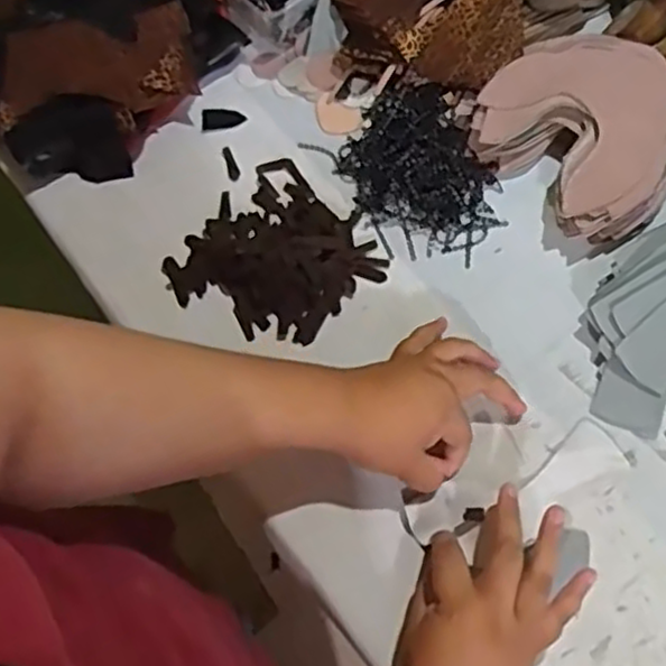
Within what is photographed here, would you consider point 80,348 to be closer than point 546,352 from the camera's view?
Yes

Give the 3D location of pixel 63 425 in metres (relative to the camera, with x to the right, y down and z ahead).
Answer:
(-0.138, 0.043, 0.430)

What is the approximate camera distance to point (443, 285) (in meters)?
0.679

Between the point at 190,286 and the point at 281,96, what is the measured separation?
0.221 m

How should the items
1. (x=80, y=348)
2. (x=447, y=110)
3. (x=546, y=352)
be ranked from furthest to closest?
(x=447, y=110)
(x=546, y=352)
(x=80, y=348)

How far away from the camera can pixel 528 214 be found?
690 millimetres

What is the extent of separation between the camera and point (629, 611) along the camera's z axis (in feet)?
1.891

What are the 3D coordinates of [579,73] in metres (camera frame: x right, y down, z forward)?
(0.234, -0.247, 0.663)

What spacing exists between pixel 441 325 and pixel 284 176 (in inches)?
8.61

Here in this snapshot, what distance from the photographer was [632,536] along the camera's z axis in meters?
0.591

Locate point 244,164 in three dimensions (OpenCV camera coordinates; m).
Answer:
(-0.086, -0.168, 0.735)

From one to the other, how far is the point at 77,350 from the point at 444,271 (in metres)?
0.350

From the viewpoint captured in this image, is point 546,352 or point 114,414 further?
point 546,352

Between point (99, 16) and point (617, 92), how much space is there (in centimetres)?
57.9

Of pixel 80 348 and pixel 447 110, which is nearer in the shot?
pixel 80 348

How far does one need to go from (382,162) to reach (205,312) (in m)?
0.210

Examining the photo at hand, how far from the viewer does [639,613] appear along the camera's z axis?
0.575 meters

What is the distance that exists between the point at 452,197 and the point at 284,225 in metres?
0.158

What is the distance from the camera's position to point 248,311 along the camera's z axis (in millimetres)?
681

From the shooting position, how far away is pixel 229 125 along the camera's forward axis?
2.490 feet

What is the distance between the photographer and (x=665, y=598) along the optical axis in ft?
1.893

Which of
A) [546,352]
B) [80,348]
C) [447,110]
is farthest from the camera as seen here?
[447,110]

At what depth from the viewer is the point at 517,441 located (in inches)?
24.62
